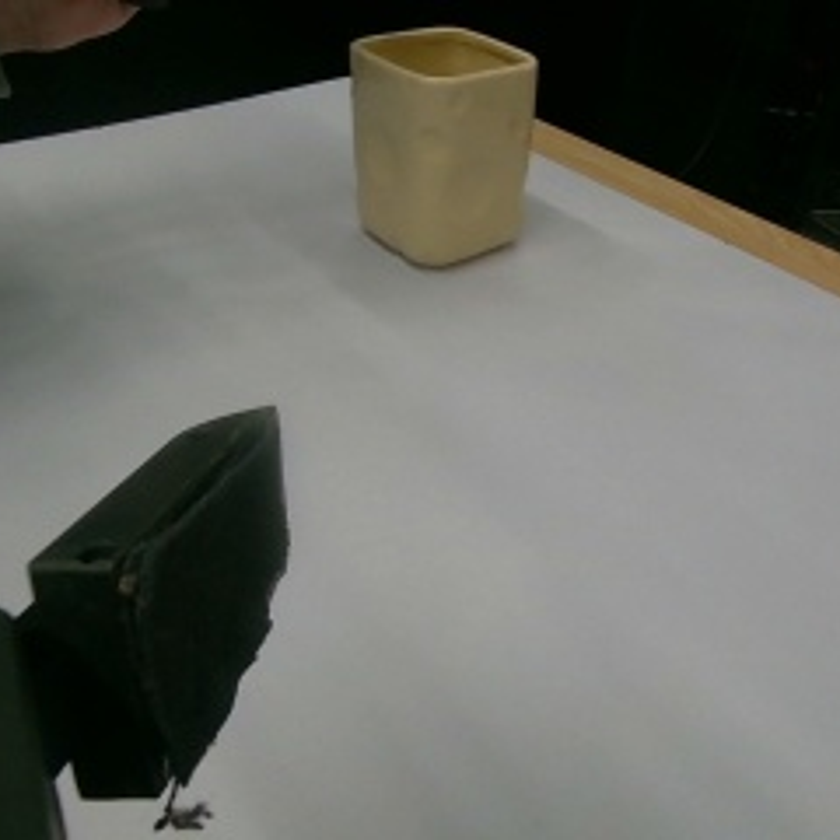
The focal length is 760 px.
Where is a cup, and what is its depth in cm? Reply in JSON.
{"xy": [442, 145], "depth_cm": 39.2}
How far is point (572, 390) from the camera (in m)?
0.37
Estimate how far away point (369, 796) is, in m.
0.22
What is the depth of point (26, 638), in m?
0.06
